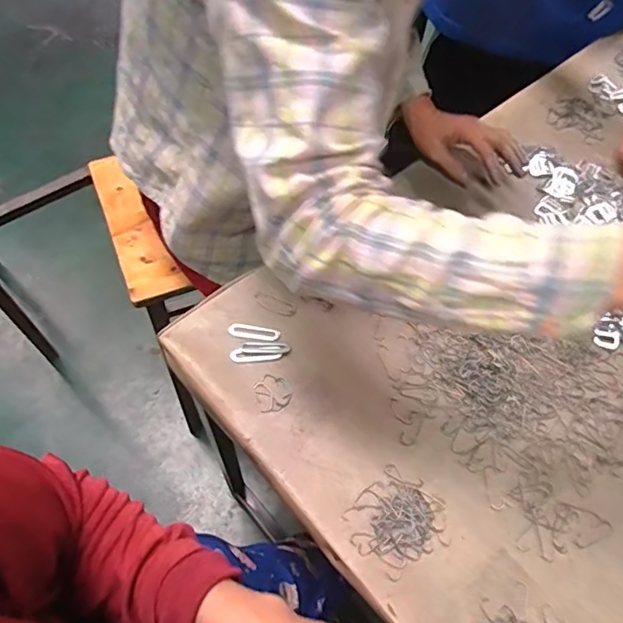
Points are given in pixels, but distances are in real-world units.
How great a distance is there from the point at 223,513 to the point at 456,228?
3.596 feet

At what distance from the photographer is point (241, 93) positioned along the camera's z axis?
14.70 inches

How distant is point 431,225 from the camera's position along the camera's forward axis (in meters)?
0.330

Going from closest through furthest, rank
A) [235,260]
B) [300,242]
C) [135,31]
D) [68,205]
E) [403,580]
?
[300,242]
[403,580]
[135,31]
[235,260]
[68,205]

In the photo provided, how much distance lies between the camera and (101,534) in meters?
0.349

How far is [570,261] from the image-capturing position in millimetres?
306

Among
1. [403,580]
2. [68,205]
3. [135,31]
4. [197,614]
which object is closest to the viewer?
[197,614]

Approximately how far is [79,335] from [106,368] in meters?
0.136

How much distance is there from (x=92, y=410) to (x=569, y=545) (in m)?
1.220

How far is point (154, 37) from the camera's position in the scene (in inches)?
20.45

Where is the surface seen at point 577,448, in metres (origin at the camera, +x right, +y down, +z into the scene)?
(0.271, 0.140, 0.542)

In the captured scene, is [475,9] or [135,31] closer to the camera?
[135,31]

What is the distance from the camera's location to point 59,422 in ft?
4.597

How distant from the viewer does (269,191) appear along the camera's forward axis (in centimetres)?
35.4

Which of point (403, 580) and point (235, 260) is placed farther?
point (235, 260)

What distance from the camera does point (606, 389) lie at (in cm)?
58.0

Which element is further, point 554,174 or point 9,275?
point 9,275

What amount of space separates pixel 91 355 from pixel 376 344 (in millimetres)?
1090

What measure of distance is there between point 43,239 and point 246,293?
1.144m

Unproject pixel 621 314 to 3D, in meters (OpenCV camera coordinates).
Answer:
(0.355, 0.004, 0.617)

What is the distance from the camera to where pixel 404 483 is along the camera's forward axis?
0.515 metres

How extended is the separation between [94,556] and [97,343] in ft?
3.980

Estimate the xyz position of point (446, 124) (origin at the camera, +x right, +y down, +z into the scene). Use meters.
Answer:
(0.169, -0.232, 0.681)
